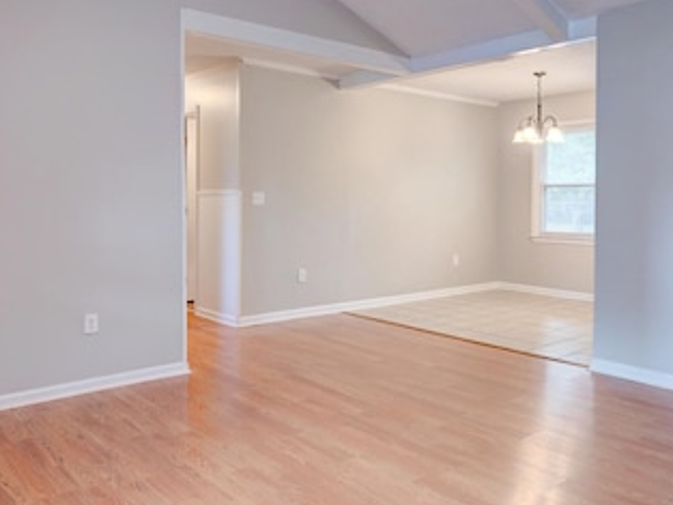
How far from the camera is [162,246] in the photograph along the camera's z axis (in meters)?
4.40

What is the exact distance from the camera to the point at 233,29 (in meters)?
4.53

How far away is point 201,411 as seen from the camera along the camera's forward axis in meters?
3.73

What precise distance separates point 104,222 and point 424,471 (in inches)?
102

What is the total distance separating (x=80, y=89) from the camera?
159 inches

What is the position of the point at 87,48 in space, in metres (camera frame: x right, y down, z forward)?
(-1.46, -1.26, 4.02)

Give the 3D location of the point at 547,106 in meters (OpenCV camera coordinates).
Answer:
(2.57, -1.78, 7.01)

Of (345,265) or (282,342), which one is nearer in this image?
(282,342)

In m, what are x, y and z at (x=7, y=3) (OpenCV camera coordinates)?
(-1.78, -1.41, 3.77)

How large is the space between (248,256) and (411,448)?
129 inches

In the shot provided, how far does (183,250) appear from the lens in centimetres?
449

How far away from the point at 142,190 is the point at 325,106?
2.49 meters

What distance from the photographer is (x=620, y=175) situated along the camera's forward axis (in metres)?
3.83

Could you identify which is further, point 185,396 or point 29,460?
point 185,396

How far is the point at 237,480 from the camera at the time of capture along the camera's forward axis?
2.81 meters

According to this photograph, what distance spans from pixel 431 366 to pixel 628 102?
2.29 metres

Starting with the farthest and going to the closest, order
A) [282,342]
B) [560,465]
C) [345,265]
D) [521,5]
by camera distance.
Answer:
[345,265] > [282,342] > [521,5] > [560,465]

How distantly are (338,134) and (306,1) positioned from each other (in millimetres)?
1698

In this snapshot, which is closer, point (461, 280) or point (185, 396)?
point (185, 396)

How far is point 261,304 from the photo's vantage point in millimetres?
6050

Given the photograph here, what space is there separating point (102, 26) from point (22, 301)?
1699 mm

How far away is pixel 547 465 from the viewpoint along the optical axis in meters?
2.71

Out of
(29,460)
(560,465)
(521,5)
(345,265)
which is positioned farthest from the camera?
(345,265)
